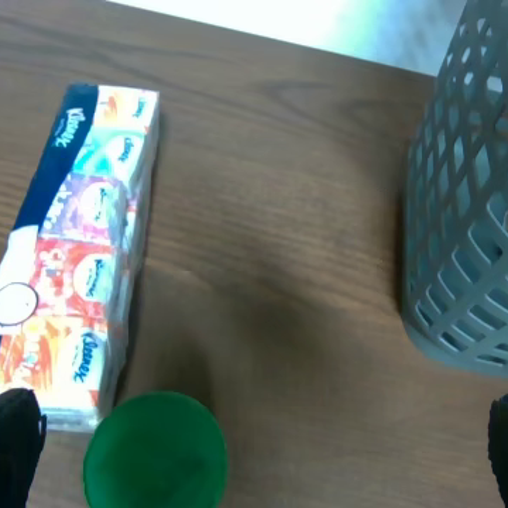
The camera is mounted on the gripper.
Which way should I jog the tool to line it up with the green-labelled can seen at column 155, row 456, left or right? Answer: left
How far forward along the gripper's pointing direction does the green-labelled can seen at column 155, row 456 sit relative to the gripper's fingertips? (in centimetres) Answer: 7.7
